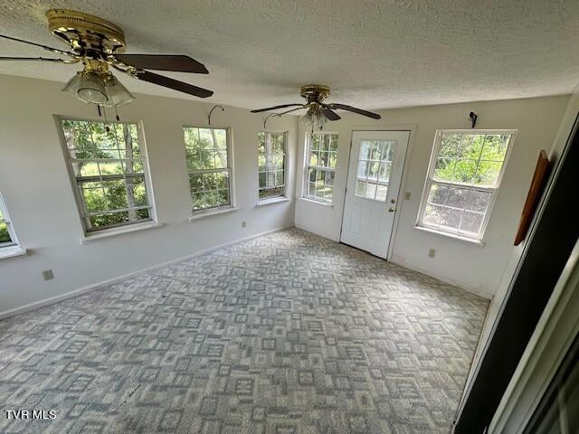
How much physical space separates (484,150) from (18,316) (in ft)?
17.5

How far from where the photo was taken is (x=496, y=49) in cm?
120

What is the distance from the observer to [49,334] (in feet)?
7.10

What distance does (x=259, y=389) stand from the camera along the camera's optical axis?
175 centimetres

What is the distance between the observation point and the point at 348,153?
12.9ft

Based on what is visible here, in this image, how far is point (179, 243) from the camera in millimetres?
3488

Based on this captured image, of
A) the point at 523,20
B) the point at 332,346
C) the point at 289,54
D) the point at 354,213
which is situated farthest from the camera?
the point at 354,213

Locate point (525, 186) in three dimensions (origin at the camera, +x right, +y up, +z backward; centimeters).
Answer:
(253, 33, -251)

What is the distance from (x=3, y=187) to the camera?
7.02 feet

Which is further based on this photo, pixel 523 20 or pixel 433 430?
pixel 433 430

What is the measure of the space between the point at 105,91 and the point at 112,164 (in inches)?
78.9

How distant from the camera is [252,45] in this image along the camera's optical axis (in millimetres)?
1272

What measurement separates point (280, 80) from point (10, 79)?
7.69ft

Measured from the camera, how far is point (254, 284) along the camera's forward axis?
3.04m

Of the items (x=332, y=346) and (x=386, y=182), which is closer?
(x=332, y=346)

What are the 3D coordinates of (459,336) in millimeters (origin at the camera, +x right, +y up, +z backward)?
(1680, -1187, -2316)

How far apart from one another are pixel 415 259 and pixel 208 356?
2.99 m

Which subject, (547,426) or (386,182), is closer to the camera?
(547,426)

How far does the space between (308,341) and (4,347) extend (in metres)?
2.64

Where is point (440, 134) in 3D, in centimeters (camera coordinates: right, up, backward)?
(193, 106, -300)

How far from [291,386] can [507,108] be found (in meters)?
3.42

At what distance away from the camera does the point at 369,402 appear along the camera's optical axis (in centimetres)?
169

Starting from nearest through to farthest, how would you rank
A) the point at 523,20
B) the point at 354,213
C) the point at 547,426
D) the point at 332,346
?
the point at 547,426
the point at 523,20
the point at 332,346
the point at 354,213
